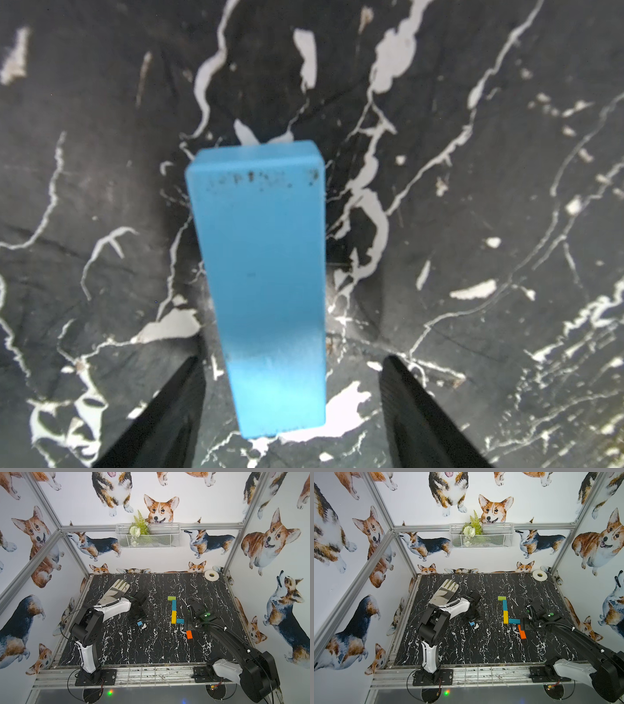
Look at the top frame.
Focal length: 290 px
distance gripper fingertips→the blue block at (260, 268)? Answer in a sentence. From the end effector fingertips to the blue block at (260, 268) it is 0.048 metres.
